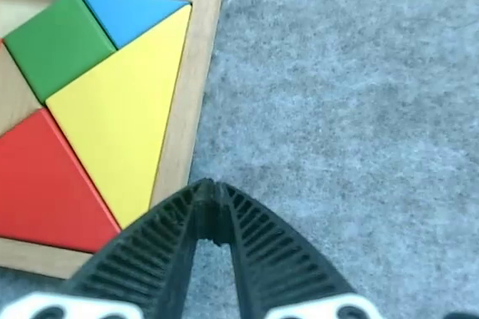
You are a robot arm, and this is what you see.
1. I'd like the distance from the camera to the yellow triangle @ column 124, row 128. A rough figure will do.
It's 14 centimetres away.
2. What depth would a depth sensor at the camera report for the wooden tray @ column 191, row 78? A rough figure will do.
14 centimetres or so.
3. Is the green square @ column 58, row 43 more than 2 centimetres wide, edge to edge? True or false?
True
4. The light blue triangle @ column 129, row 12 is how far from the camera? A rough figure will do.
I'd estimate 15 centimetres.
